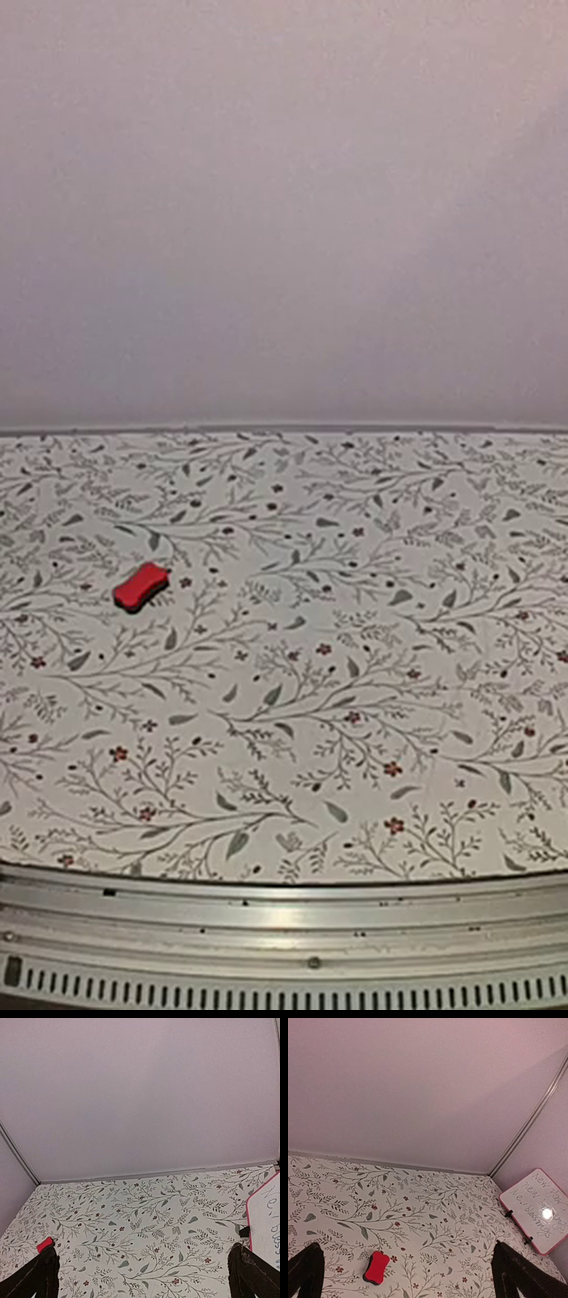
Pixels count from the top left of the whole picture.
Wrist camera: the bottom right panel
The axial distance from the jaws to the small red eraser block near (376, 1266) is 0.161 m.
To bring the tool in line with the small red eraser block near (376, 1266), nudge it left.
